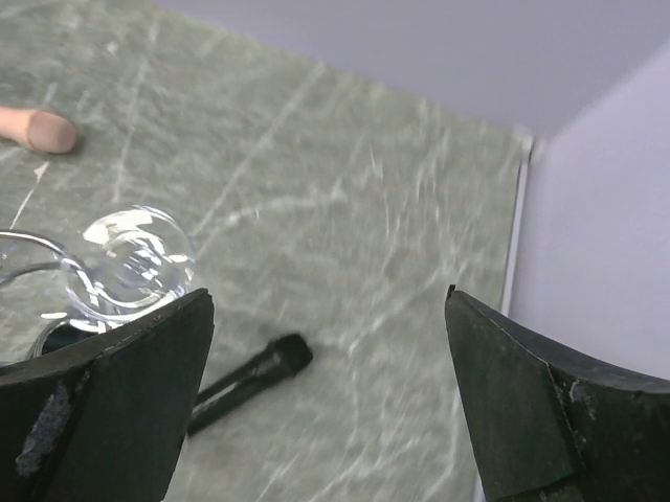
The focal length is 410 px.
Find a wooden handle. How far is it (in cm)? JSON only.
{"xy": [43, 131], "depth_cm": 45.8}
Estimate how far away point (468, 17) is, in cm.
48.4
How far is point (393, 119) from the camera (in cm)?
60.2
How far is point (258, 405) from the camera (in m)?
0.461
